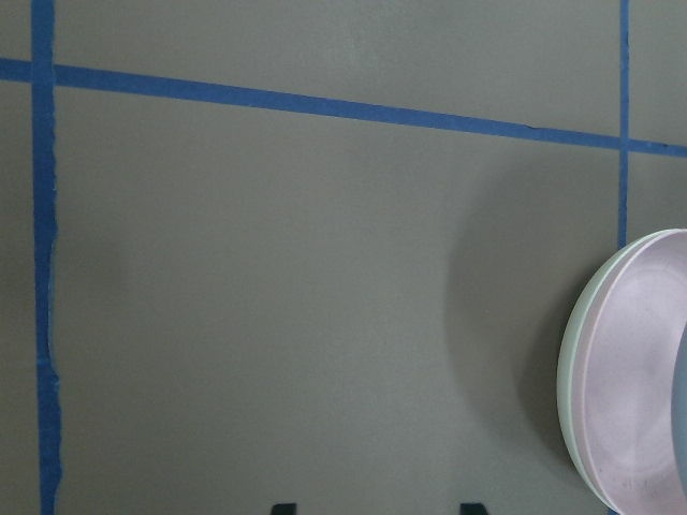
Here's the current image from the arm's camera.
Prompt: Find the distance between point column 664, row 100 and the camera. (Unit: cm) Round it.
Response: 41

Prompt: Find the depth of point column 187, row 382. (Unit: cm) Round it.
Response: 26

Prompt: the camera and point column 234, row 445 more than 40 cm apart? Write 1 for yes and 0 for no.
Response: 0

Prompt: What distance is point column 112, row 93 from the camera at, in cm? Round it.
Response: 24

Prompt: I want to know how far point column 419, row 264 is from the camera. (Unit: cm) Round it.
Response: 32

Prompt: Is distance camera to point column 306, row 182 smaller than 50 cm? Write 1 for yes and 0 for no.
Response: 1

